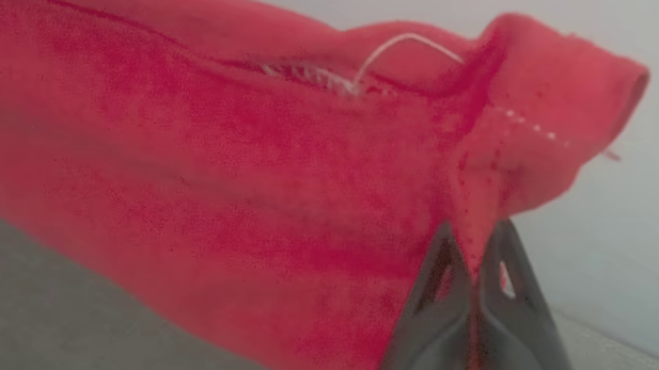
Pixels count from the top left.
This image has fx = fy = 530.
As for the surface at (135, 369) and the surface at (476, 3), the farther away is the surface at (476, 3).
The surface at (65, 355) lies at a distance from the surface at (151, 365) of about 1.2 inches.
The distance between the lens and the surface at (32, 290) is 9.6 inches.
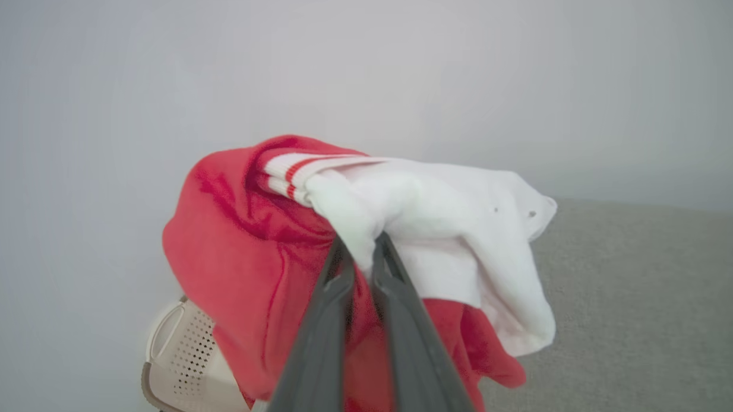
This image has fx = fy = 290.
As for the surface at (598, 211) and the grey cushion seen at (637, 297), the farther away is the surface at (598, 211).
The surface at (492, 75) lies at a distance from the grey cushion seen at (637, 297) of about 10.9 inches.
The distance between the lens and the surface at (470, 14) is 12.3 inches.
